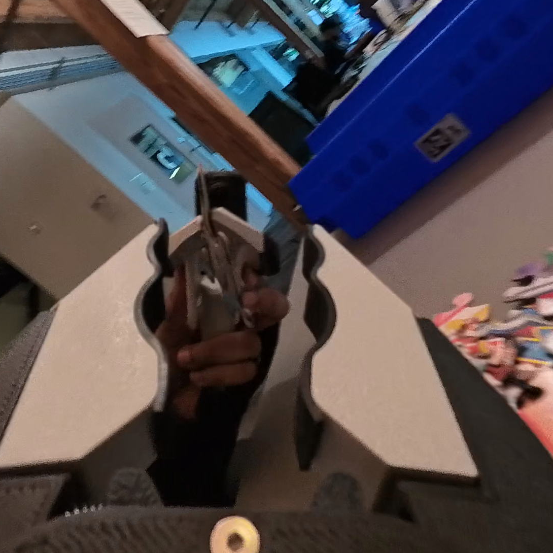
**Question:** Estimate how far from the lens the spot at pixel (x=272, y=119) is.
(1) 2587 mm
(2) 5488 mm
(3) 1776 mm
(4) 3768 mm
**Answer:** 1

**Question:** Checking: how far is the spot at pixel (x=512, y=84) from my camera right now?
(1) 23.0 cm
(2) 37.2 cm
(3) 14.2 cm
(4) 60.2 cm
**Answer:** 2

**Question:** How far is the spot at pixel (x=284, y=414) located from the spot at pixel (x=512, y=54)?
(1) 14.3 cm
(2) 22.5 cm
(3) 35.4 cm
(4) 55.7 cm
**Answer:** 3

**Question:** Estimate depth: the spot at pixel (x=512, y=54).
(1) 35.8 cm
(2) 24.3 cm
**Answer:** 1

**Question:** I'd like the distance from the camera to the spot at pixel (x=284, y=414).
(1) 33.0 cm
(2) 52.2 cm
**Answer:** 1

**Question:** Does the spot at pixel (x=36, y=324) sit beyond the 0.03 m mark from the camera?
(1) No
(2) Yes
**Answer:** 2

